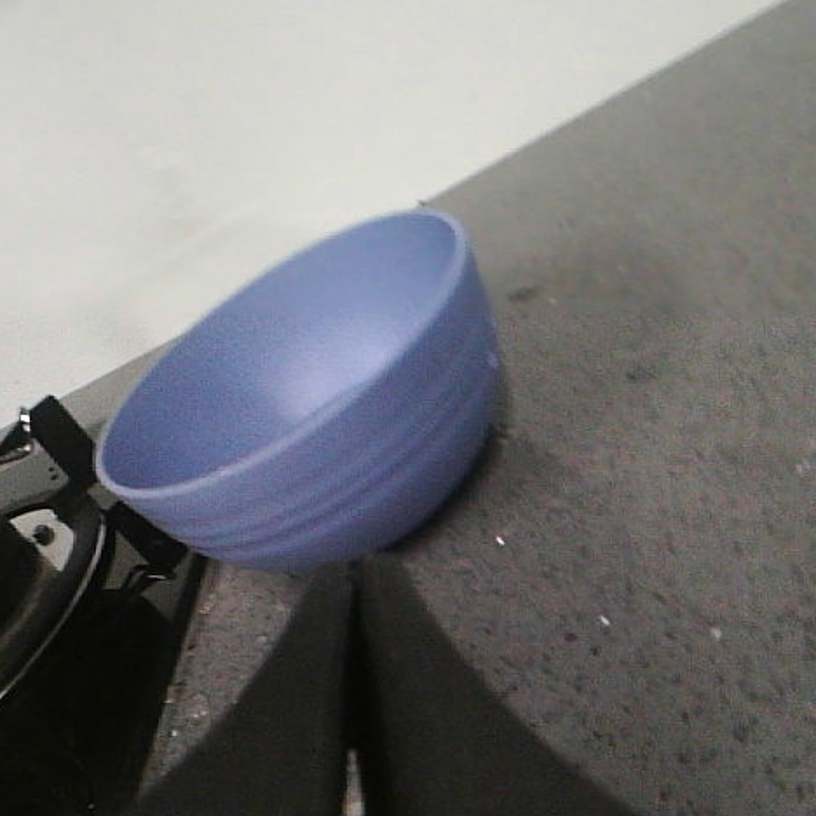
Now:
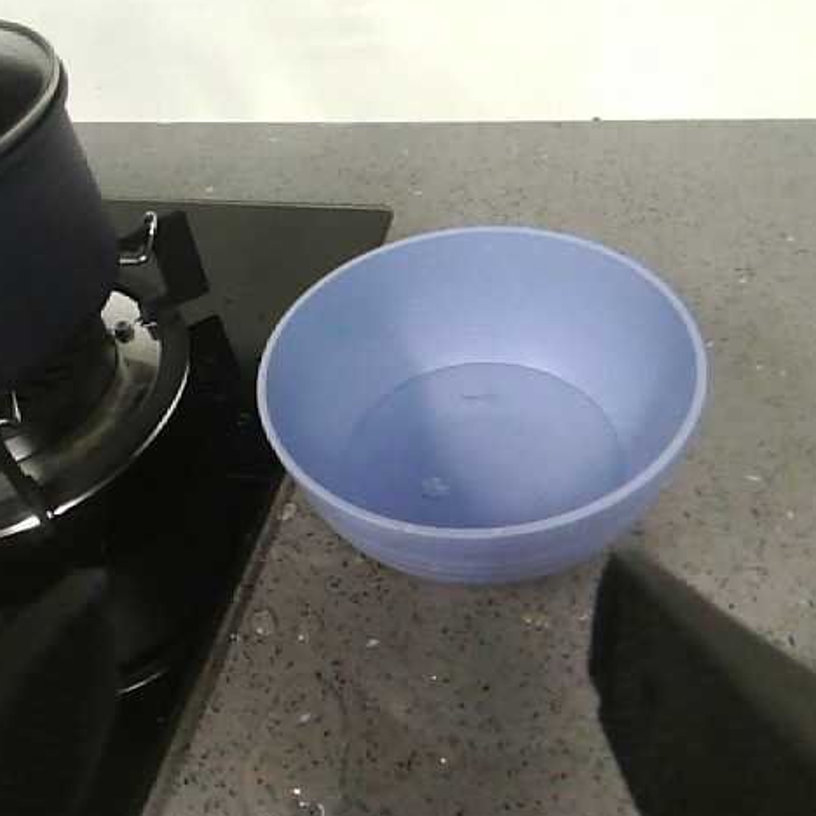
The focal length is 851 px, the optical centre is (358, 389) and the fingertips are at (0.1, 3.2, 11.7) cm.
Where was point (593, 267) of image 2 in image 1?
[375, 238]
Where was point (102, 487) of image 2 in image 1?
[32, 663]
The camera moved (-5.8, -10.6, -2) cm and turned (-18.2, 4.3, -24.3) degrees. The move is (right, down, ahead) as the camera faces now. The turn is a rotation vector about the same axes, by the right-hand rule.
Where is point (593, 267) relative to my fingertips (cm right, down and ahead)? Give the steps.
Match in image 1: (375, 238)
Lens distortion: small
Without the rotation = (375, 238) rotated by (18.2, -4.3, 24.3) degrees = (440, -49)
Disparity in y = -49 - 267 = -316 px
Pixels from centre = -49 - 389 = -438 px
Depth = (focal length · move down - pixels from centre · move ahead) / disparity = (851 · (-10.6) - (-438) · (-2)) / (-316) = (-9020.6 - 876) / (-316) = -9896.6 / (-316) = 31.3 cm
Right of the camera = (x - centre x) · depth / focal length = (593 - 358) · 31.3 / 851 = 8.6 cm
Down from the camera = (y - centre y) · depth / focal length = (267 - 389) · 31.3 / 851 = -4.5 cm
From the fingertips = (right, down, depth) - fingertips = (8.6, -4.5, 31.3) - (0.1, 3.2, 11.7) = (8.5, -7.7, 19.6) cm
If I closed now, would that point be between the fingertips? no
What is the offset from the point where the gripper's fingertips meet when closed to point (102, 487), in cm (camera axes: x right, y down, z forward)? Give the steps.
Match in image 1: (32, 663)
Lens distortion: small
Without the rotation = (32, 663) rotated by (18.2, -4.3, 24.3) degrees = (-62, 225)
Disparity in y = 225 - 487 = -262 px
Pixels from centre = 225 - 389 = -164 px
Depth = (focal length · move down - pixels from centre · move ahead) / disparity = (851 · (-10.6) - (-164) · (-2)) / (-262) = (-9020.6 - 328) / (-262) = -9348.6 / (-262) = 35.7 cm
Right of the camera = (x - centre x) · depth / focal length = (102 - 358) · 35.7 / 851 = -10.7 cm
Down from the camera = (y - centre y) · depth / focal length = (487 - 389) · 35.7 / 851 = 4.1 cm
From the fingertips = (right, down, depth) - fingertips = (-10.7, 4.1, 35.7) - (0.1, 3.2, 11.7) = (-10.8, 0.9, 24.0) cm
If I closed now, would that point be between the fingertips? no
